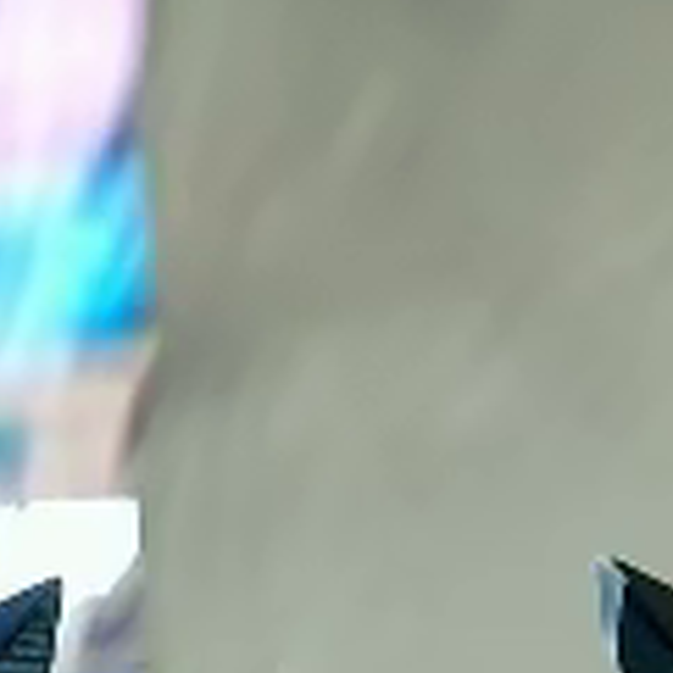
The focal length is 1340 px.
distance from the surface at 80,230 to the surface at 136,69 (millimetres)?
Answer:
28 millimetres.
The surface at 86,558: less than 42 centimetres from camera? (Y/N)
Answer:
Y.
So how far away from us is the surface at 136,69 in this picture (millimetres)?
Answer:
199 millimetres.
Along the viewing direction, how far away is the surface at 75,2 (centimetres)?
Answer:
19.1 centimetres.
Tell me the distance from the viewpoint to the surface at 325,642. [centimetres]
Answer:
28.7 centimetres.
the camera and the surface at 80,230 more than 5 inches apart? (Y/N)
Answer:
Y.
